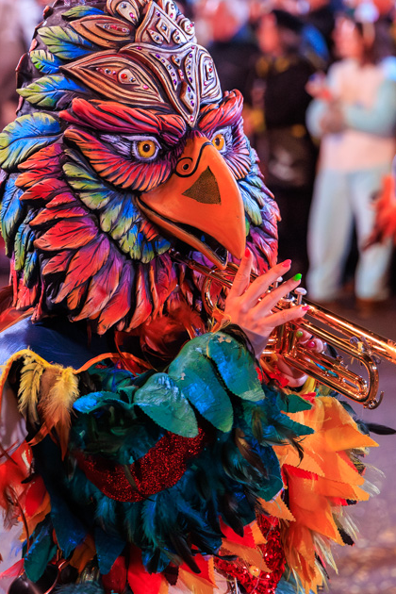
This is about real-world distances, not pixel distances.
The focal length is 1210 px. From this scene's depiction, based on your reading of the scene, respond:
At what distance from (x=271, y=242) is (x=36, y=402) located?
0.51m

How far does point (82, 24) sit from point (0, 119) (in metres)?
6.87

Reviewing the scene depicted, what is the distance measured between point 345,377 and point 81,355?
1.43ft

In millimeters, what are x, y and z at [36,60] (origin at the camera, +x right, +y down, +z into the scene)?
(-270, -394, 2006)

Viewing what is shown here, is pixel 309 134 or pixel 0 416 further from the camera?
pixel 309 134

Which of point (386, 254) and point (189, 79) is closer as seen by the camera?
point (189, 79)

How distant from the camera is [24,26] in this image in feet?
28.5

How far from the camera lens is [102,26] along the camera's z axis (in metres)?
2.00

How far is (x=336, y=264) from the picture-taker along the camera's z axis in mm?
7575

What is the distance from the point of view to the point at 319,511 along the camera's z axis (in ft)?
6.77

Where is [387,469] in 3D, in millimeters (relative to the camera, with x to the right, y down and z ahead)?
(762, 693, 4892)

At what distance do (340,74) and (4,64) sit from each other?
2.68 metres

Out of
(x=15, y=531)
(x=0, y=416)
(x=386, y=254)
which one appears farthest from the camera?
(x=386, y=254)

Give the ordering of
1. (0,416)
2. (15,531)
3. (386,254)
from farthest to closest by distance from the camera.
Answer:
(386,254) → (15,531) → (0,416)

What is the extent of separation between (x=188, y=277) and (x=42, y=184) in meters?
0.30

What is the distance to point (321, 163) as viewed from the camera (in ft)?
24.5

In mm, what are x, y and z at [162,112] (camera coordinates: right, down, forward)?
(-59, -305, 1988)

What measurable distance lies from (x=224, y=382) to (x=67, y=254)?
35 centimetres

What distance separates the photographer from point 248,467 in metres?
1.76

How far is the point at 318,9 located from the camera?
27.6ft

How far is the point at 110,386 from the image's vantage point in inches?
74.3

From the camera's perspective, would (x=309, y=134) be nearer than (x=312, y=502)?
No

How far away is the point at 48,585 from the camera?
6.59ft
